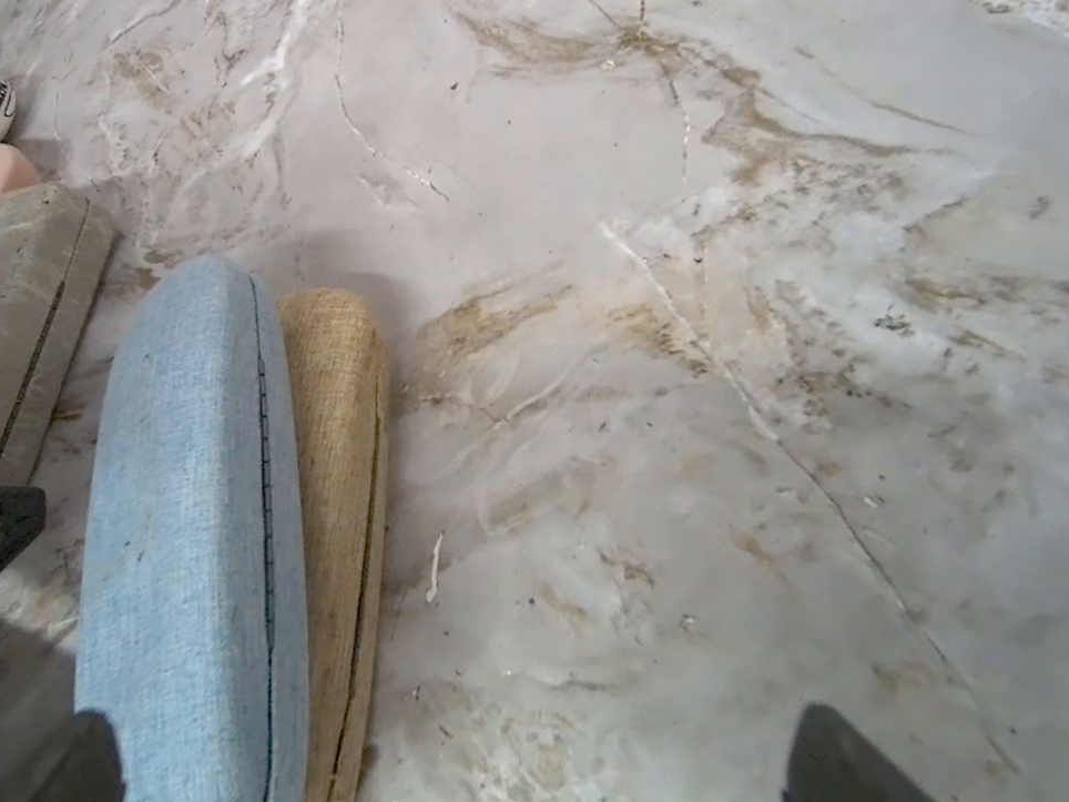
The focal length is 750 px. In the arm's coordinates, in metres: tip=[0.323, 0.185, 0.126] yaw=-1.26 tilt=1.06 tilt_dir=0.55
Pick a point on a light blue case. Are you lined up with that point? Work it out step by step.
Light blue case: at (192, 612)
Going straight down, the gripper lands at: (633, 780)
Error right in the image ≈ -0.082 m
Error up in the image ≈ 0.029 m
Image right, in the arm's axes = (cos(yaw), sin(yaw)) = (cos(-1.26), sin(-1.26)) = (0.306, -0.952)
Image up, in the arm's axes = (-sin(yaw), cos(yaw)) = (0.952, 0.306)
Move = error right × image right + error up × image up = -0.082 × (0.306, -0.952) + 0.029 × (0.952, 0.306) = (0.003, 0.087) m
Target = tip + move = (0.323, 0.185) + (0.003, 0.087) = (0.326, 0.272) m
Distance to move = √(0.003² + 0.087²) = 0.087 m
Lined up (within 0.02 m)? 0.087 ≥ 0.02, so no
